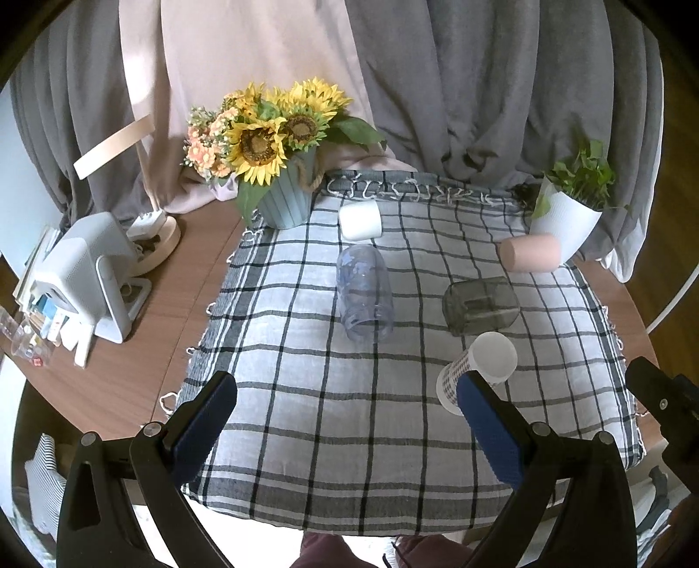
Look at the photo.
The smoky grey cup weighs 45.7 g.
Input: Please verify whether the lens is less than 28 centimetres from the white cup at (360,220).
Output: nope
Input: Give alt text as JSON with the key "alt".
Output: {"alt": "Cups lying on a checked cloth on a wooden table, with sunflowers and a potted plant behind"}
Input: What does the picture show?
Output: Two black gripper arms reach over a table with a checked cloth, where several cups lie near a bunch of sunflowers and a green plant in a white pot.
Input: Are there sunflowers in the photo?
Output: Yes, there are.
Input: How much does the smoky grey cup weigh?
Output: 45.7 g
